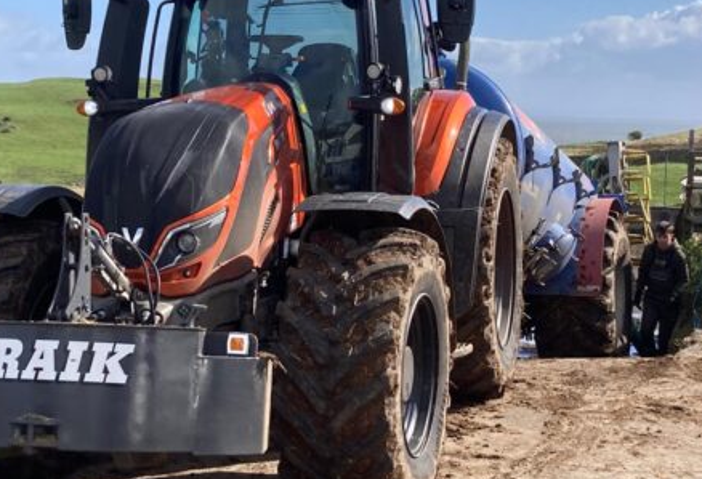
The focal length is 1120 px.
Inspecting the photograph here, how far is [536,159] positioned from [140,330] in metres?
6.26

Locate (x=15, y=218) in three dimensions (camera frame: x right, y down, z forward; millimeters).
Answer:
(-1798, -111, 5958)

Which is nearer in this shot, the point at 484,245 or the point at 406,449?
the point at 406,449

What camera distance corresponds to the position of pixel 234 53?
6.68 m

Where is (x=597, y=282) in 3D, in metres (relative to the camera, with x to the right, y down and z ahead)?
(2.34, 0.41, 10.67)

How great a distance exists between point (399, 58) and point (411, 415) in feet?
6.72

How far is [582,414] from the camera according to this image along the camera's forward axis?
7724 millimetres

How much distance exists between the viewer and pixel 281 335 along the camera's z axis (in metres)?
4.96

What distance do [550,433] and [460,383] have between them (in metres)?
0.83

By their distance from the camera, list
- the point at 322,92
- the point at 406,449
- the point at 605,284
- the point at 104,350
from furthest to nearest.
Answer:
the point at 605,284 → the point at 322,92 → the point at 406,449 → the point at 104,350

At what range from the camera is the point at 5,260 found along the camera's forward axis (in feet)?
18.6

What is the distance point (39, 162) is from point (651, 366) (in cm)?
3576

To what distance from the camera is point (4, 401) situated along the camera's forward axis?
4533 millimetres

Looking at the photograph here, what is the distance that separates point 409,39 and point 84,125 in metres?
56.8

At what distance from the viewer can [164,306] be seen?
508 centimetres

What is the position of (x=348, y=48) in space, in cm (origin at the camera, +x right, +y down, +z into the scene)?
(-1, -111, 651)

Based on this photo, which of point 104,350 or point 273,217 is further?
point 273,217

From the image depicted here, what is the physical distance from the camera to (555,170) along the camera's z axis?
10.7m

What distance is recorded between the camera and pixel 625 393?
844 centimetres

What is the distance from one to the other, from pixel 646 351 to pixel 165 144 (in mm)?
8990

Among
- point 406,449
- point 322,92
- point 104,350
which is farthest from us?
point 322,92

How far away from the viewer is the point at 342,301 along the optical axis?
197 inches
